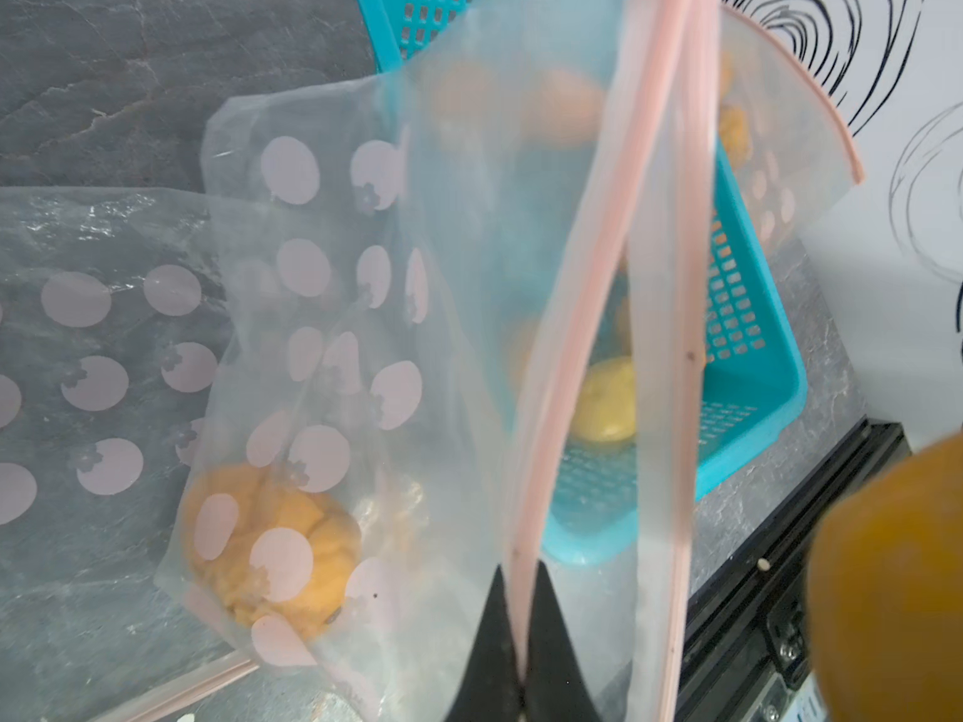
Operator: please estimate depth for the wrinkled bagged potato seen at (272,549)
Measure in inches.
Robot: 7.9 in
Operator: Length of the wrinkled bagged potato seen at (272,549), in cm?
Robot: 8.7 cm
